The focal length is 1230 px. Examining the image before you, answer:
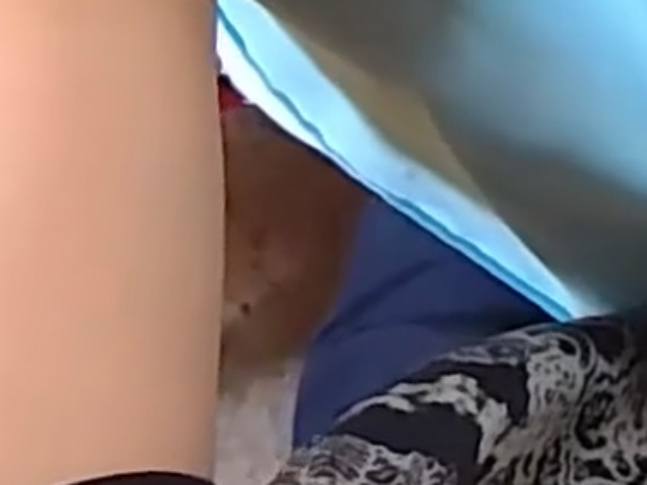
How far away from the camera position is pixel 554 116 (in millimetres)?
297

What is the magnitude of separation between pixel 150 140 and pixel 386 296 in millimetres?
339

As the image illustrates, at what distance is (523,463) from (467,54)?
0.340 ft

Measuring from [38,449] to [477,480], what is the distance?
0.108m

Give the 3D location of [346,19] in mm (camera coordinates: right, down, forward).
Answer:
(6, -58, 319)

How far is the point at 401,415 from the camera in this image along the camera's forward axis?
26.5 cm

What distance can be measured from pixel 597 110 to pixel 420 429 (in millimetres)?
91

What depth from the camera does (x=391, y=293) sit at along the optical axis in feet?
1.910

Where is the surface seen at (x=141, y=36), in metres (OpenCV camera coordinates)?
(-0.037, -0.043, 0.261)

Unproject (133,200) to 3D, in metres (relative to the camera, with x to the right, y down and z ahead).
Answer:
(-0.037, -0.008, 0.247)

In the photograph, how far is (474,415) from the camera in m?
0.277

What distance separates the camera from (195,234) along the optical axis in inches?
10.19

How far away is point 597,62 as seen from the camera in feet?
0.956

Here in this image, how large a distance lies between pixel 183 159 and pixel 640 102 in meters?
0.111

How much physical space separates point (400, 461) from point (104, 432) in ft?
0.194

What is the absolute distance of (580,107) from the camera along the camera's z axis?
0.295 meters

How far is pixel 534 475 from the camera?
31.1 cm

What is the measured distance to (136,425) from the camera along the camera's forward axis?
234 mm
